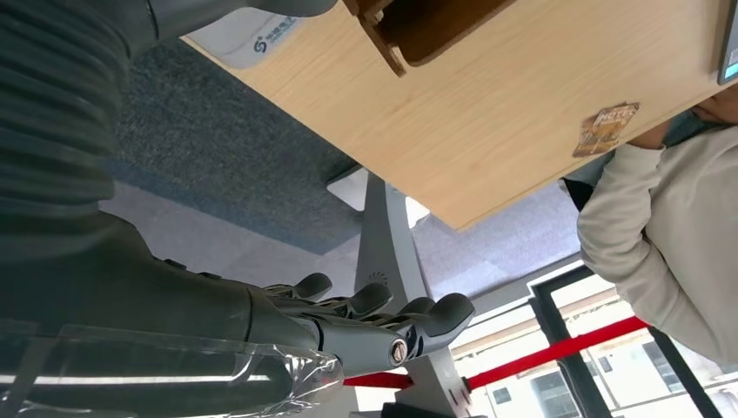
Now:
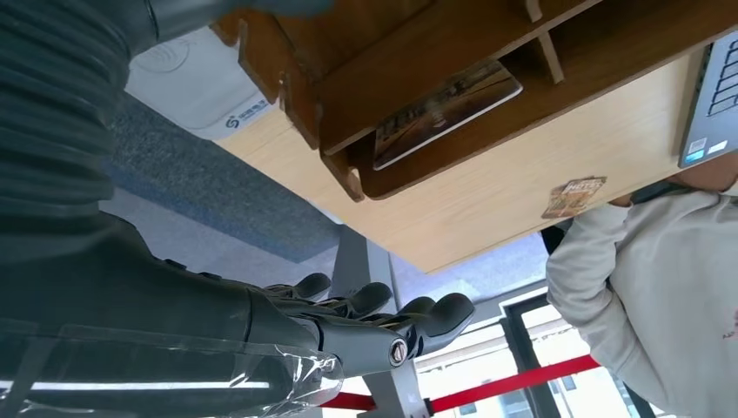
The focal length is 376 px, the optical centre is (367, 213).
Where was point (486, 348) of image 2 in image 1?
[518, 332]
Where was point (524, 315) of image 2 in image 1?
[553, 294]
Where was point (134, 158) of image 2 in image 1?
[155, 159]
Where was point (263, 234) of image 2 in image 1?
[285, 227]
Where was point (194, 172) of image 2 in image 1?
[214, 169]
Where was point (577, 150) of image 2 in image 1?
[607, 70]
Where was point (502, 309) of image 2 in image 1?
[530, 289]
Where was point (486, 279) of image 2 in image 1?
[511, 258]
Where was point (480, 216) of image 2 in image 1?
[510, 157]
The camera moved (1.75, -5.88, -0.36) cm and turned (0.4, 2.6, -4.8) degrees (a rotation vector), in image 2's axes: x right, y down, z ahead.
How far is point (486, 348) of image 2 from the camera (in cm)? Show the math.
Same point in image 1: (518, 332)
Lens distortion: small
With the camera's turn undone = (518, 332) rotated by (-0.4, -2.6, 4.8) degrees = (489, 344)
Parallax in y = 344 - 348 = -4 px, too small to triangulate
Depth ≈ 386.3 cm
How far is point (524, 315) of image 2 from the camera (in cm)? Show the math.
Same point in image 1: (553, 294)
Lens distortion: small
With the camera's turn undone = (553, 294) rotated by (-0.4, -2.6, 4.8) degrees = (525, 309)
Parallax in y = 309 - 315 = -6 px, too small to triangulate
Depth ≈ 375.6 cm
